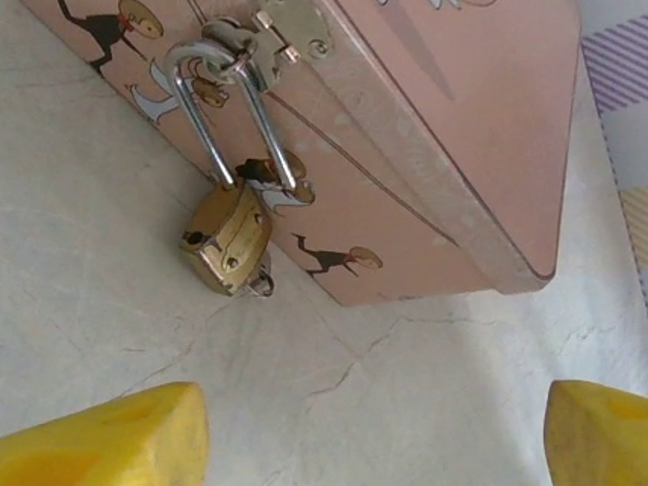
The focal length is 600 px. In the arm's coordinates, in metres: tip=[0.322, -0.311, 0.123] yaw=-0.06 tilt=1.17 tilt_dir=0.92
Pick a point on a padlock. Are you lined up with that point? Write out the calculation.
Padlock: pixel (229, 238)
Spot straight below the gripper: (57, 428)
Offset right in the image ~ 0.033 m
Offset up in the image ~ 0.055 m
Image right, in the arm's axes = (cos(yaw), sin(yaw)) = (cos(-0.06), sin(-0.06)) = (0.998, -0.060)
Image up, in the arm's axes = (-sin(yaw), cos(yaw)) = (0.060, 0.998)
Move = offset right * image right + offset up * image up = 0.033 * (0.998, -0.060) + 0.055 * (0.060, 0.998) = (0.036, 0.053) m
New position = tip + move = (0.322, -0.311) + (0.036, 0.053) = (0.358, -0.258) m
Distance to move = sqrt(0.036**2 + 0.053**2) = 0.064 m
Lined up (within 0.02 m)? 0.064 >= 0.02, so no
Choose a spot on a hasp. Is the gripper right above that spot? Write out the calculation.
Hasp: pixel (280, 29)
Spot straight below the gripper: (57, 428)
Offset right in the image ~ -0.002 m
Offset up in the image ~ 0.086 m
Image right, in the arm's axes = (cos(yaw), sin(yaw)) = (cos(-0.06), sin(-0.06)) = (0.998, -0.060)
Image up, in the arm's axes = (-sin(yaw), cos(yaw)) = (0.060, 0.998)
Move = offset right * image right + offset up * image up = -0.002 * (0.998, -0.060) + 0.086 * (0.060, 0.998) = (0.003, 0.086) m
New position = tip + move = (0.322, -0.311) + (0.003, 0.086) = (0.325, -0.225) m
Distance to move = sqrt(0.003**2 + 0.086**2) = 0.086 m
Lined up (within 0.02 m)? 0.086 >= 0.02, so no
